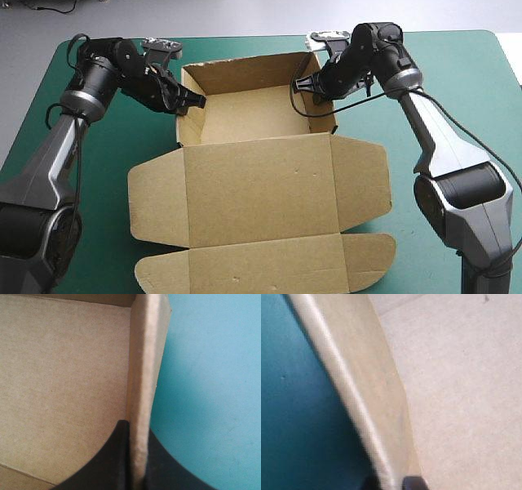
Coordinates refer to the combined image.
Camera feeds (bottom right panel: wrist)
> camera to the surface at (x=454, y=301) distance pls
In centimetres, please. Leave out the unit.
26.3
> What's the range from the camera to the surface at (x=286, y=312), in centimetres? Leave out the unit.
24.7
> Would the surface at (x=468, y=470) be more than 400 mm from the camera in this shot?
no
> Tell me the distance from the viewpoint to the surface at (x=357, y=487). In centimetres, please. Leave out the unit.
24.4
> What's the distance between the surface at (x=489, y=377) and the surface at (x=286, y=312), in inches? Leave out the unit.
5.5
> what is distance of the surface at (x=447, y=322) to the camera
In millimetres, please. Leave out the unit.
263
